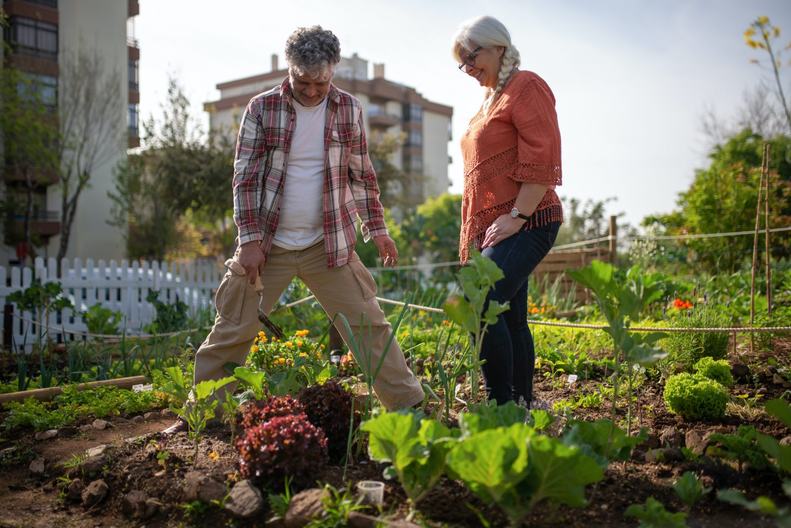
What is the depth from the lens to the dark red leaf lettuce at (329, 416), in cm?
183.7
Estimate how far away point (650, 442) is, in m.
1.96
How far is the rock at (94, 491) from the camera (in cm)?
179.8
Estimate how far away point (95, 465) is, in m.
1.96
